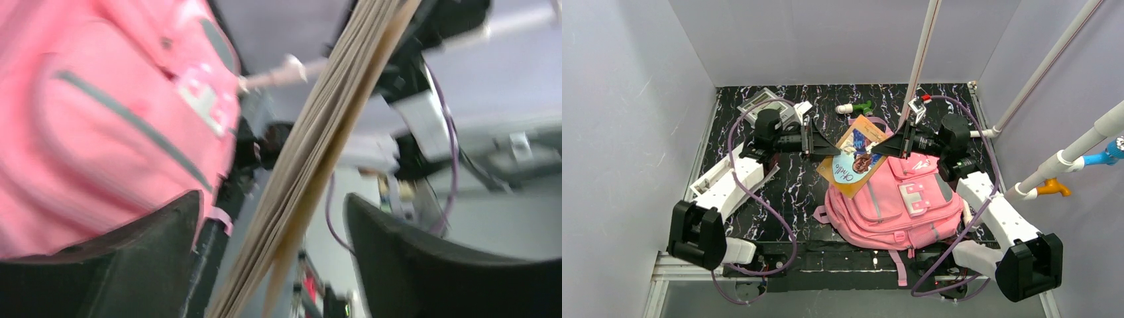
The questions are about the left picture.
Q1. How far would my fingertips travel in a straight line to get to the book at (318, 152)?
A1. 44 mm

